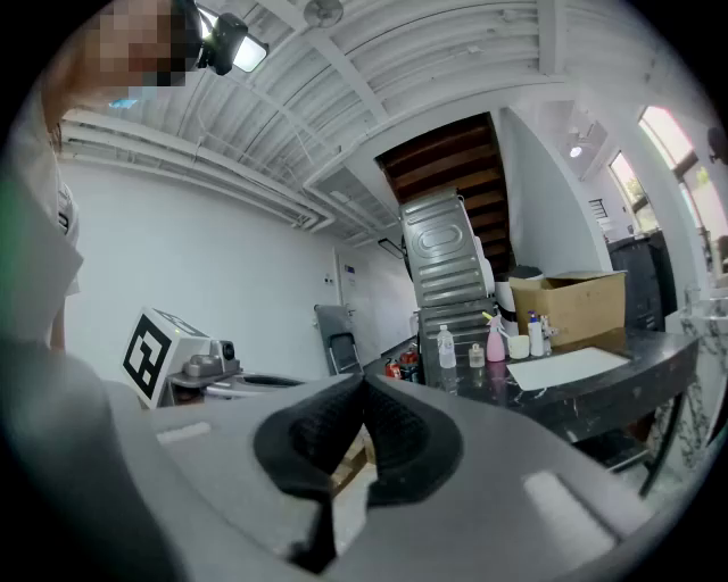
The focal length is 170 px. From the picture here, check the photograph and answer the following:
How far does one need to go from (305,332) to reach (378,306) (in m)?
1.930

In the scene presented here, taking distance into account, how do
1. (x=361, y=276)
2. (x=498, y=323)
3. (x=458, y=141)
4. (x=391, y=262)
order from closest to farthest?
(x=498, y=323) → (x=458, y=141) → (x=361, y=276) → (x=391, y=262)

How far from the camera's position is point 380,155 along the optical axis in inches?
63.56

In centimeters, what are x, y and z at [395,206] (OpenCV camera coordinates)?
(43.7, -120.2, 226.5)

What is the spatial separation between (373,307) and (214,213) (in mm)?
2974

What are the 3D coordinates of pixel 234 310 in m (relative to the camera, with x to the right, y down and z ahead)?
(-1.218, 0.188, 1.383)

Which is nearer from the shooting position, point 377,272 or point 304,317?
point 304,317

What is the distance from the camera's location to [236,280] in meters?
1.452

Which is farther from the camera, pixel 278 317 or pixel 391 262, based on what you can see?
pixel 391 262

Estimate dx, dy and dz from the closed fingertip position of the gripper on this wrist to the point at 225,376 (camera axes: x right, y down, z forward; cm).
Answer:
(-12.8, 3.1, 2.3)

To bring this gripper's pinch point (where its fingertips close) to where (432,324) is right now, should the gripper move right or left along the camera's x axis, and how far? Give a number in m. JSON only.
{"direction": "right", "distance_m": 0.478}

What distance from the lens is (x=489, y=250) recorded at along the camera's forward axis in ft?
7.074

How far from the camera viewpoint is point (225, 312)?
1.309 metres

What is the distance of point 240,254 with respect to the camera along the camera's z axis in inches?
60.39

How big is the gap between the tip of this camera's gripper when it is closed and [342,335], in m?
2.255

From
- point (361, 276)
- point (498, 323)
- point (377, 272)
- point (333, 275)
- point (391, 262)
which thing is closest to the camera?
point (498, 323)

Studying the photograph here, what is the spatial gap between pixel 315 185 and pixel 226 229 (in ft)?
3.523

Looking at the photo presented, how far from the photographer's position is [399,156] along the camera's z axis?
153.2 centimetres

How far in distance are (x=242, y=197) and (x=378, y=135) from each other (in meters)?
1.516

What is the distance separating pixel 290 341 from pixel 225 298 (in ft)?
2.703

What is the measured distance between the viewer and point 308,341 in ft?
6.584

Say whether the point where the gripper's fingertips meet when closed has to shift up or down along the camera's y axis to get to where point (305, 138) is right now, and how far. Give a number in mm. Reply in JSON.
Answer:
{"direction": "up", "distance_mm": 1560}

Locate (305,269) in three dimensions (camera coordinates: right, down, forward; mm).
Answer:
(-798, -284, 2238)

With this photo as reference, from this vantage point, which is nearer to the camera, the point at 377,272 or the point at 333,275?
the point at 333,275

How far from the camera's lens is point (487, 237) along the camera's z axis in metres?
2.005

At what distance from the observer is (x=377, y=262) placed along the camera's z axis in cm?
398.0

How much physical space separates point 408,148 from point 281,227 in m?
1.788
